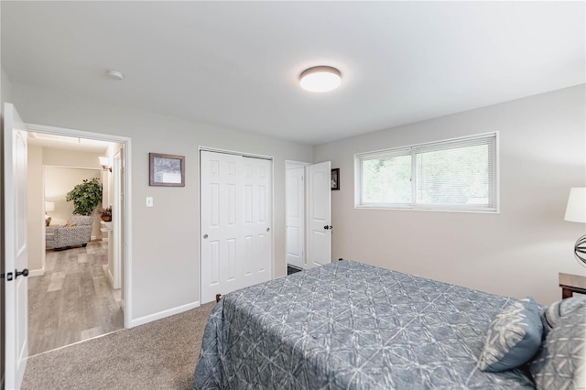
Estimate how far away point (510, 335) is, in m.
1.00
